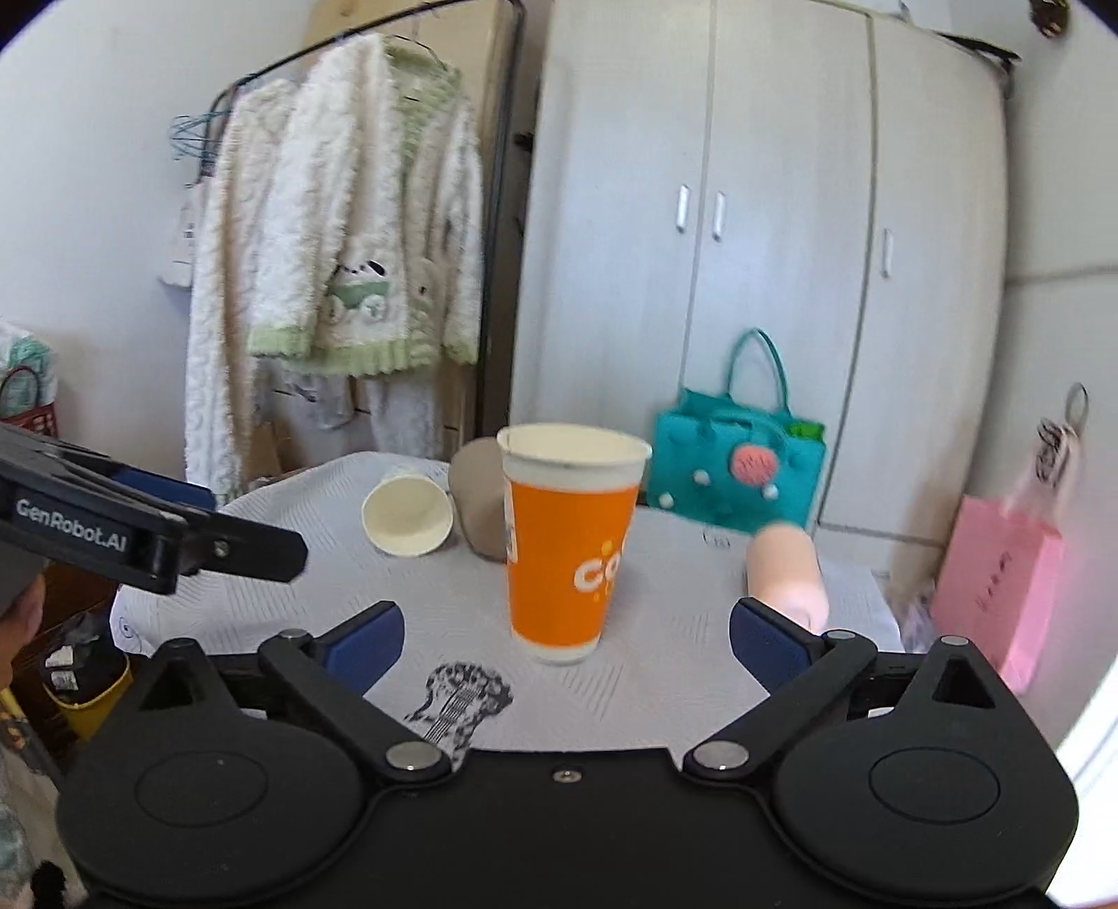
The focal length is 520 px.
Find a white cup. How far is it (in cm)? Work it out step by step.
Position in the image: (404, 513)
Edge pixels: (360, 515), (454, 515)
Size in the image = 454 − 360 = 94 px
Actual size ≈ 7.5 cm
Distance = focal length × actual size / size in the image = 520 × 7.5 / 94 = 41.5 cm
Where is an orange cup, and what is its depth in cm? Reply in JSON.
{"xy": [570, 546], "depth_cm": 27.1}
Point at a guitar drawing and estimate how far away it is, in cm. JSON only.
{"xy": [456, 699], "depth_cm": 26.6}
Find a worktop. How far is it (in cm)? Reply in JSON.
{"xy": [664, 673], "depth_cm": 30.7}
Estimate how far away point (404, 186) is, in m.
0.755
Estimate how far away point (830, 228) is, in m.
0.811
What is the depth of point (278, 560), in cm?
14.5
